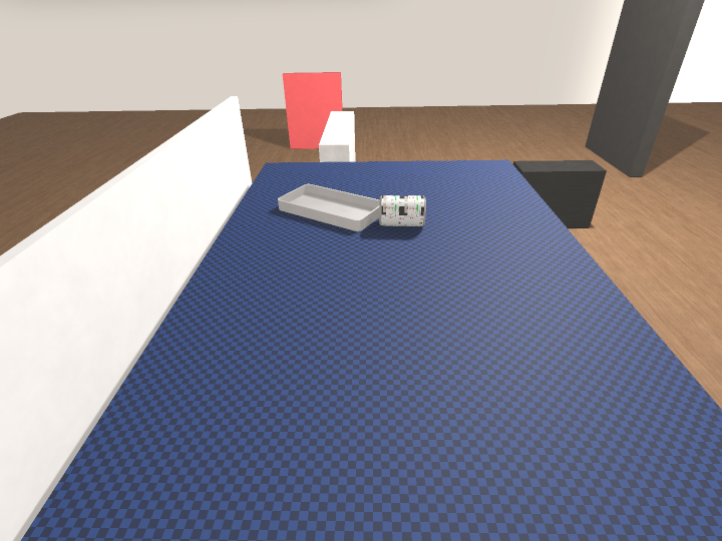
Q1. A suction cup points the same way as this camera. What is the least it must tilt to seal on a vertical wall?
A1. 33°

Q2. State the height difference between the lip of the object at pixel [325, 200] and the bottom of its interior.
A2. 2.5 cm

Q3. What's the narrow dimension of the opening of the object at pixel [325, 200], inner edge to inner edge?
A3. 12.6 cm

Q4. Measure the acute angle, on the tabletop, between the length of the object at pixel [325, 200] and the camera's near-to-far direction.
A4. 57°

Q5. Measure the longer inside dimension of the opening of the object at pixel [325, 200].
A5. 25.6 cm

